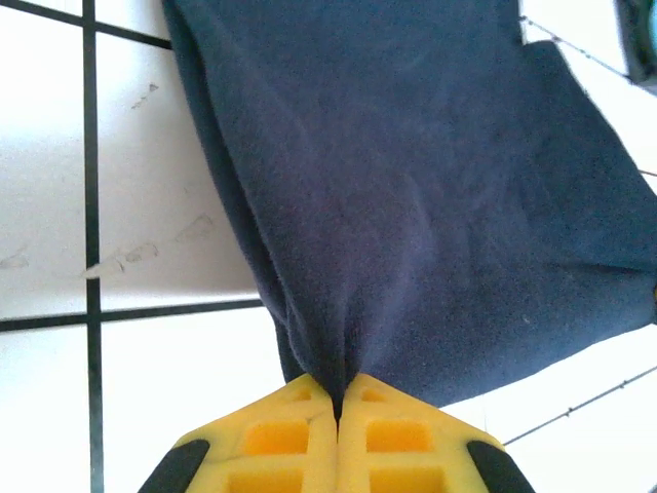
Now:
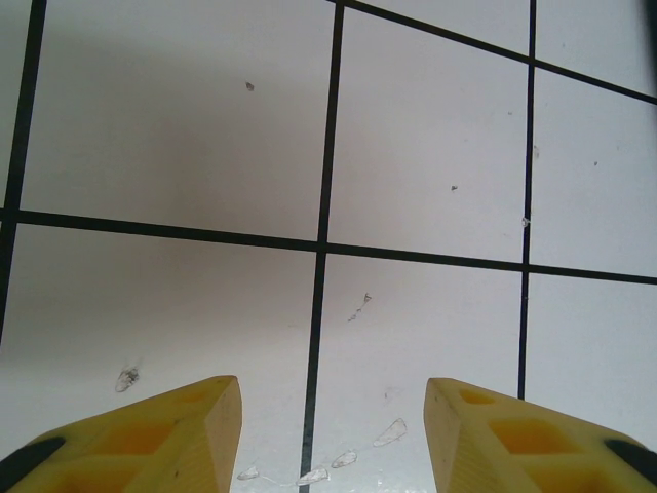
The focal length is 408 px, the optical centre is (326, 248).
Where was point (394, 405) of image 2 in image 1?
[197, 201]
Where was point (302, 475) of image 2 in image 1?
[89, 267]
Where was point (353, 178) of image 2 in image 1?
out of view
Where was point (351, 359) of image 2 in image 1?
[140, 149]
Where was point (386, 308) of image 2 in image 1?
[177, 101]
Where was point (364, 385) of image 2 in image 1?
[159, 177]
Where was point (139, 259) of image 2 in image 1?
out of view
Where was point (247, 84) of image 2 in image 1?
out of view
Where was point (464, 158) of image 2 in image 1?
out of view
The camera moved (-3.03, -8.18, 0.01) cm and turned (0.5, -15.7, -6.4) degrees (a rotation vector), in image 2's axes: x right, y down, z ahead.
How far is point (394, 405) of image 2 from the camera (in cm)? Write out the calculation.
Same point in image 1: (197, 201)
Lens distortion: small
Corrected for the turn = (197, 201) rotated by (-0.5, 15.7, 6.4) degrees = (318, 199)
Disparity in y = 199 - 405 = -206 px
Pixels from centre = 199 - 248 = -49 px
Depth = (focal length × move down - pixels from centre × move ahead) / disparity = (408 × (-8.18) - (-49) × 0.01) / (-206) = (-3337.44 - (-0.49)) / (-206) = -3336.95 / (-206) = 16.2 cm
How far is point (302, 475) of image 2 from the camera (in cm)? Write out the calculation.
Same point in image 1: (89, 267)
Lens distortion: small
Corrected for the turn = (89, 267) rotated by (-0.5, 15.7, 6.4) degrees = (220, 250)
Disparity in y = 250 - 475 = -225 px
Pixels from centre = 250 - 248 = 2 px
Depth = (focal length × move down - pixels from centre × move ahead) / disparity = (408 × (-8.18) - 2 × 0.01) / (-225) = (-3337.44 - 0.02) / (-225) = -3337.46 / (-225) = 14.8 cm
